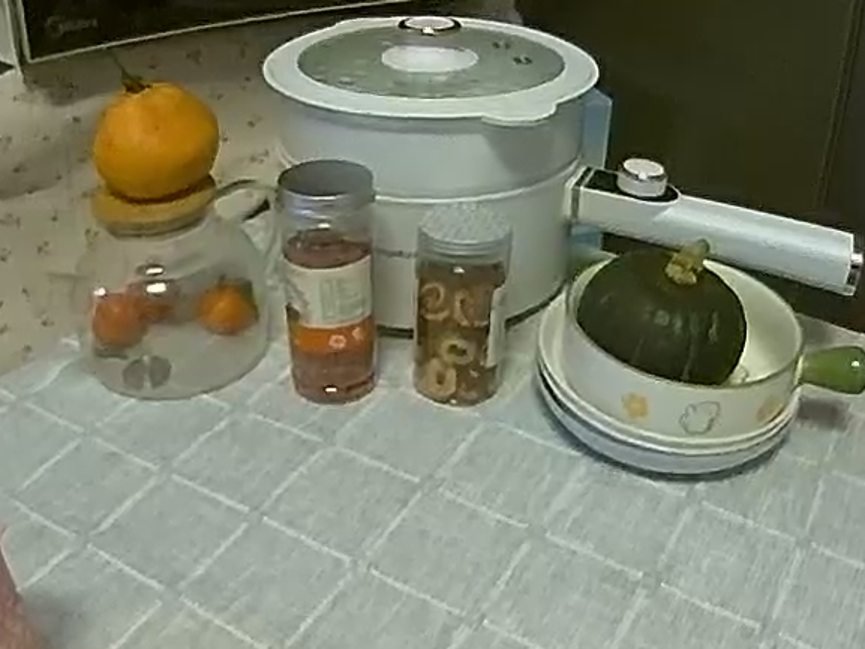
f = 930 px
From the camera's view, which of the two is not the rightmost: the green squash or the white cooker? the white cooker
If y increases upward from the bottom of the image, is the y of the green squash minus the y of the white cooker negative or positive? negative
Sharing only one half of the picture, right or left, which half would mostly show the green squash? right
